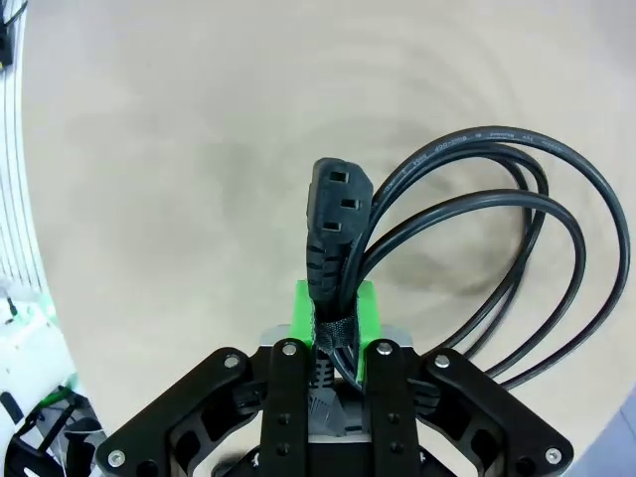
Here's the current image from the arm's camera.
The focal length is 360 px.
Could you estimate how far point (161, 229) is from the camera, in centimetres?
That's 23.0 cm.
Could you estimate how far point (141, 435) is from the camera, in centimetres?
That's 7.3 cm.
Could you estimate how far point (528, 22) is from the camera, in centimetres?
That's 14.7 cm.
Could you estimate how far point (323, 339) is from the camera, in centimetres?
That's 13.5 cm.
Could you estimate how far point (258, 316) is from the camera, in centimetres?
That's 24.6 cm.
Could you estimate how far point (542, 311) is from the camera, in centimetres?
That's 21.4 cm.
